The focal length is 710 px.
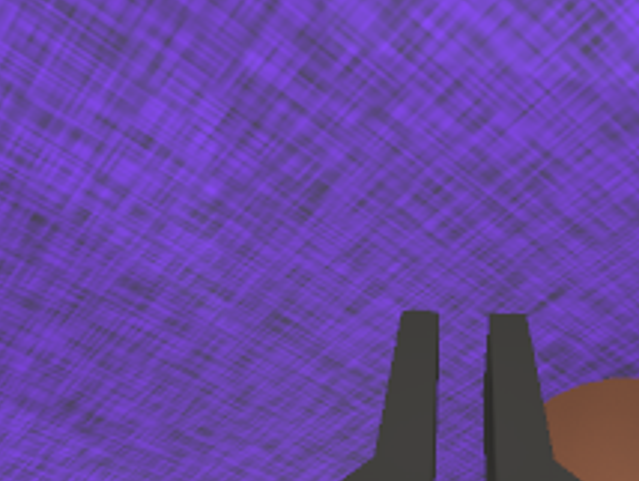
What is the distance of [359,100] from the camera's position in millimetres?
126

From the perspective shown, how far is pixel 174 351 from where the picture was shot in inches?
7.01

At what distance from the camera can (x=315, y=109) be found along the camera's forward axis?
129mm

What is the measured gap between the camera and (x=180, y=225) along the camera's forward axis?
152mm

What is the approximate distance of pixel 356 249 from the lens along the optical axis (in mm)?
149

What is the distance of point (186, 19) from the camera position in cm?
12.2
